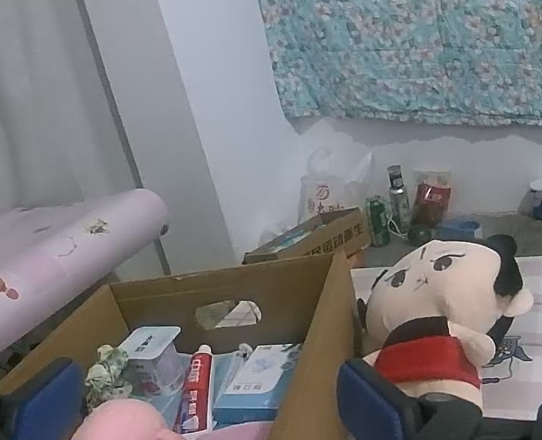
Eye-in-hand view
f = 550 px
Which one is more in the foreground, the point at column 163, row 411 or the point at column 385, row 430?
point at column 385, row 430
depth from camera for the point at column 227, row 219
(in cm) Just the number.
152.8
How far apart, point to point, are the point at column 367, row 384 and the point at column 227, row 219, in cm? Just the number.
142.3
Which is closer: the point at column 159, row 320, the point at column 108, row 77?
point at column 159, row 320
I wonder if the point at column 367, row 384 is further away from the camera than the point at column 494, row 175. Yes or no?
No
